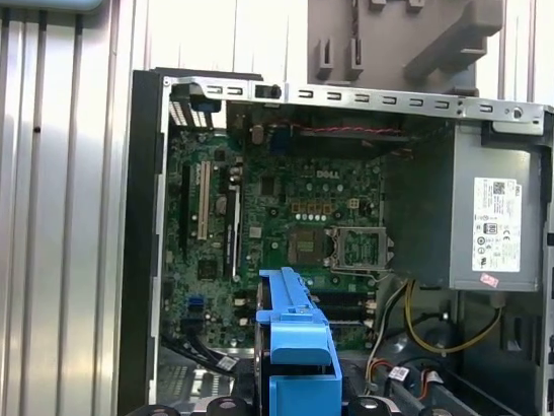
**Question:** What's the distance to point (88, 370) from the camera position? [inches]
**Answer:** 17.3 in.

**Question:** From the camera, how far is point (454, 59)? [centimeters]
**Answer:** 47.9 cm.

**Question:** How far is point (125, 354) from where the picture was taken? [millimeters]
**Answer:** 281 mm.

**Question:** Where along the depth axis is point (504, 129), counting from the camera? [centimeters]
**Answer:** 33.0 cm.

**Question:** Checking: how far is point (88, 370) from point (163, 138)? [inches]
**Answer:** 12.0 in.

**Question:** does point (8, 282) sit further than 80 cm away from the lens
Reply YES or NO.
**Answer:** NO.

